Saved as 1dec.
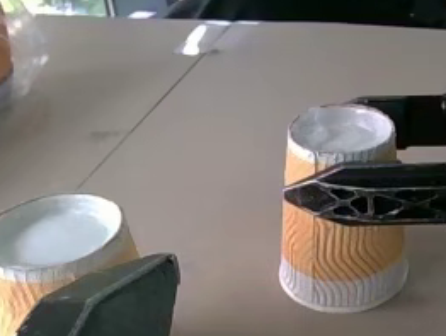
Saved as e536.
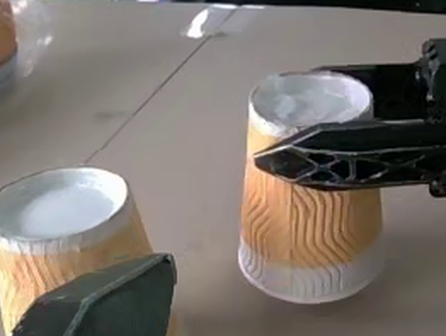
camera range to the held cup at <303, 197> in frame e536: 28 centimetres
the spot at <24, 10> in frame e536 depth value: 58 centimetres
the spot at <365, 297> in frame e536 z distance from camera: 31 centimetres
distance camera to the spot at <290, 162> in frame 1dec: 31 centimetres
